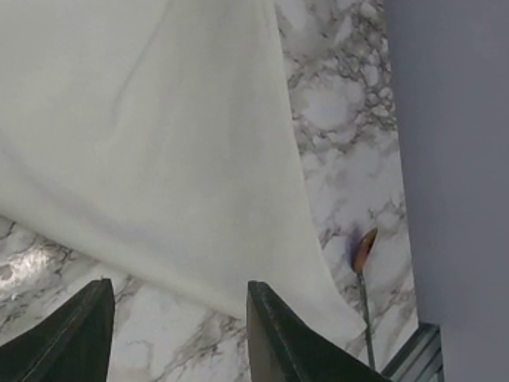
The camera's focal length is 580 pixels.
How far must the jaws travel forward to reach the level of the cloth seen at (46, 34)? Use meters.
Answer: 0.214 m
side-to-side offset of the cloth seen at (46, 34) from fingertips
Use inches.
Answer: left 3.3 in
